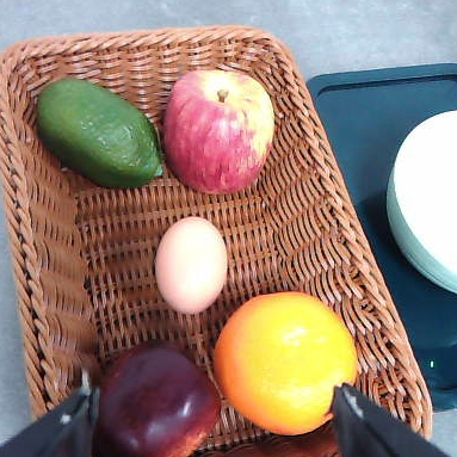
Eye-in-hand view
Prompt: Scanning the photo from the right edge inward, does the orange at <285, 350> show up earlier than the egg at <190, 259>?
Response: Yes.

Prompt: In a horizontally flipped, selfie-style version of this photo, is the green fruit at <94, 131> on the left or right?
Response: Right.

Prompt: Claim one: the green fruit at <94, 131> sits left of the apple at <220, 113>. Claim two: the green fruit at <94, 131> sits right of the apple. Which claim is false, the first claim or the second claim?
Response: The second claim.

Prompt: Scanning the photo from top to bottom, which of the egg at <190, 259> or the apple would you reach first?
Response: The apple.

